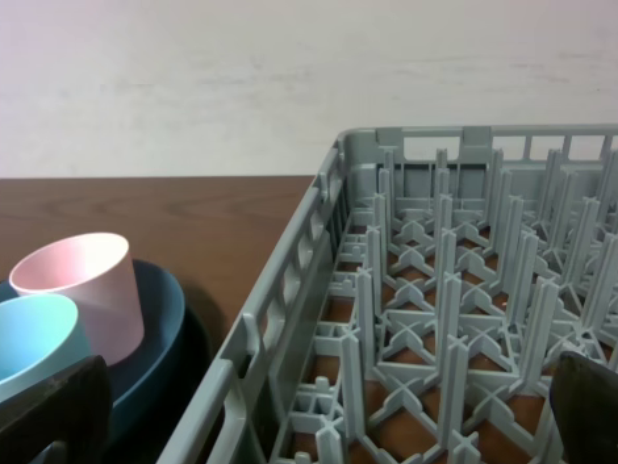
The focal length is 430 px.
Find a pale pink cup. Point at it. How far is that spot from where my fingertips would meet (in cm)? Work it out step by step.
Where the fingertips would meet: pixel (333, 391), depth ~ 9.5 cm
Pale pink cup: pixel (88, 255), depth ~ 32.2 cm
Forward = object depth - fingertip depth = 32.2 - 9.5 = 22.7 cm
Right of the fingertips ~ -18.6 cm
Down from the fingertips ~ -1.9 cm
Total distance = sqrt(forward**2 + right**2 + down**2) = sqrt(22.7**2 + (-18.6)**2 + (-1.9)**2) = 29.4 cm
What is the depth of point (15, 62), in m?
0.609
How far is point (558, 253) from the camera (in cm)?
39.2
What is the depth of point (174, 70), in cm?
57.9
